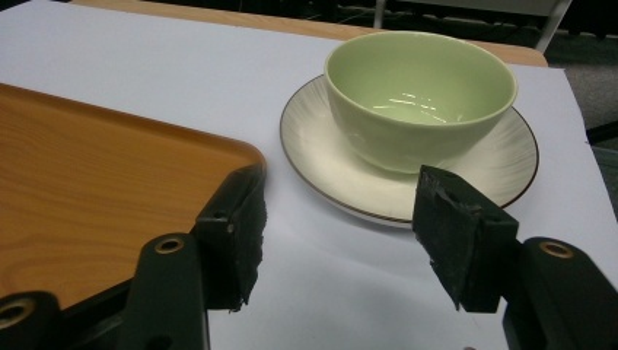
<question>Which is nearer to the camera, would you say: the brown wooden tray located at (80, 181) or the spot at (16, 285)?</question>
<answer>That's the spot at (16, 285).</answer>
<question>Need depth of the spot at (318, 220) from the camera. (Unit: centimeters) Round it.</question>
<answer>Maybe 21 centimeters.</answer>
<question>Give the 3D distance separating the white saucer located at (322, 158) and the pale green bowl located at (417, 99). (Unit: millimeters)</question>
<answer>The distance is about 97 millimeters.</answer>
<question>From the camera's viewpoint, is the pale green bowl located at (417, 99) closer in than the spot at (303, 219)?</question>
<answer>No</answer>
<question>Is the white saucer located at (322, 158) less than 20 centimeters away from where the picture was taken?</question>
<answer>No</answer>
